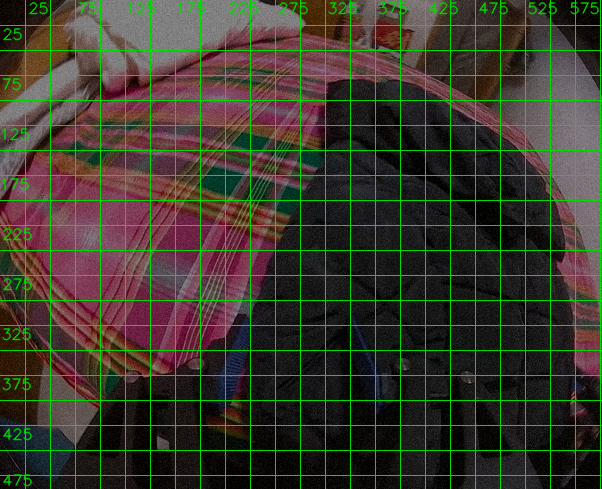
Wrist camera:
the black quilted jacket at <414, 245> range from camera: 15 cm
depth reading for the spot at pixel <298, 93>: 33 cm
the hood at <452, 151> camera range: 19 cm
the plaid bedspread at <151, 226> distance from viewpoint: 17 cm
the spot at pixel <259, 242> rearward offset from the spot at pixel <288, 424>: 9 cm
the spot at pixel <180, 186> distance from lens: 19 cm
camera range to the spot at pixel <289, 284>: 13 cm
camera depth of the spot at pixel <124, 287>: 14 cm
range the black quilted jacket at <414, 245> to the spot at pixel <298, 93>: 34 cm
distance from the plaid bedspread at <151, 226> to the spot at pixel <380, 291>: 19 cm
